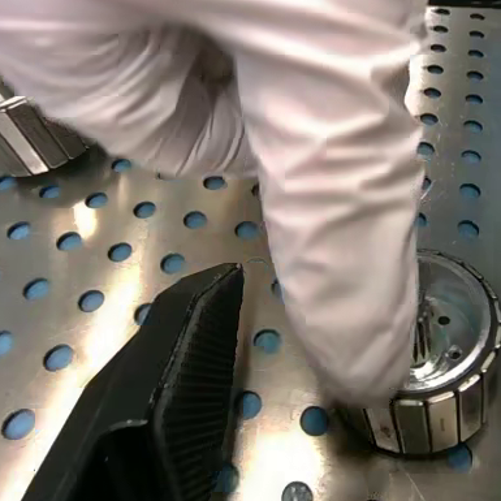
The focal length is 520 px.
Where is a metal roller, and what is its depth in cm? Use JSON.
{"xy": [437, 409], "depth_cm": 8.6}
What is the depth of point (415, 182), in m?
0.07
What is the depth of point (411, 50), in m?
0.06
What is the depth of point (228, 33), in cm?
5.8
